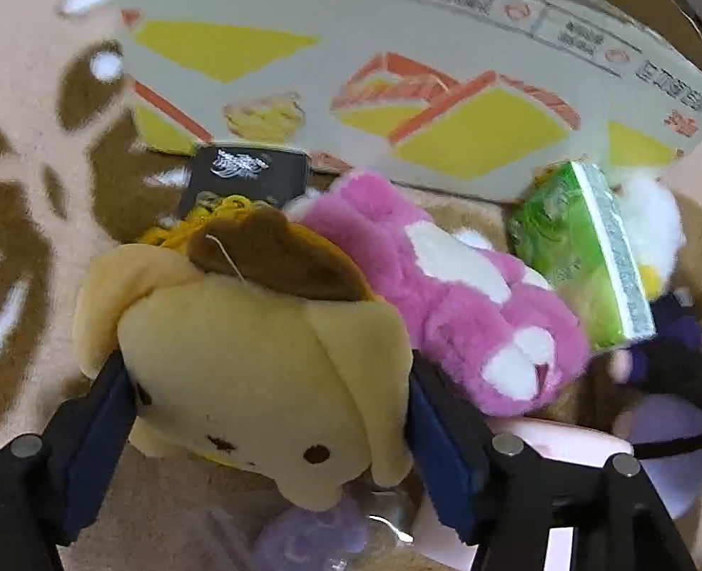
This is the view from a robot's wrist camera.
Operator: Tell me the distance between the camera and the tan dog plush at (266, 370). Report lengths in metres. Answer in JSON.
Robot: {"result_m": 0.090}
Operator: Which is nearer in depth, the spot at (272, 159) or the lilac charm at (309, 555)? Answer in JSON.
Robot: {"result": "lilac charm at (309, 555)"}
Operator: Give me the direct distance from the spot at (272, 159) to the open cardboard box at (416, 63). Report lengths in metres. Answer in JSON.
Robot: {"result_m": 0.065}
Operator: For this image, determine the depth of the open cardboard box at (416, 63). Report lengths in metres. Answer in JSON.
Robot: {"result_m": 0.123}
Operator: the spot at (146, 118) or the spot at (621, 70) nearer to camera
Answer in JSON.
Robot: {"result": "spot at (621, 70)"}
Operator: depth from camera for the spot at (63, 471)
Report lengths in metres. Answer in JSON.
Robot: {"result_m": 0.061}
